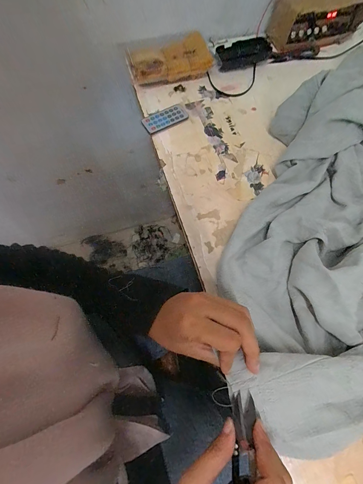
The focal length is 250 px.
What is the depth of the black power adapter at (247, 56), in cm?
51.6
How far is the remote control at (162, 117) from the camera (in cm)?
45.5
